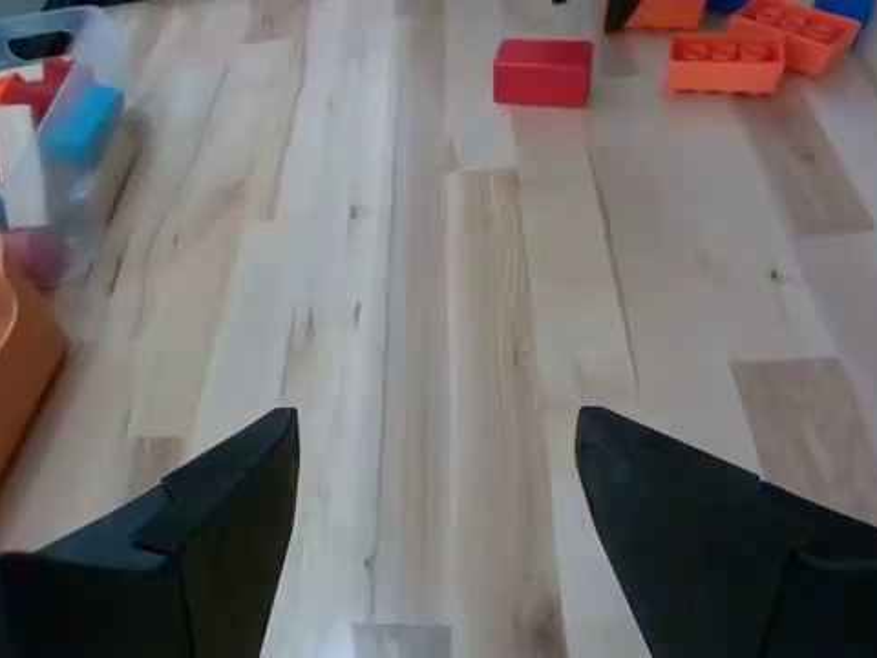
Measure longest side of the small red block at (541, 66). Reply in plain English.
The longest measurement of the small red block at (541, 66) is around 6 cm.
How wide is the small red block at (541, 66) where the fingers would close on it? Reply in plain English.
The width of the small red block at (541, 66) is 4 cm.
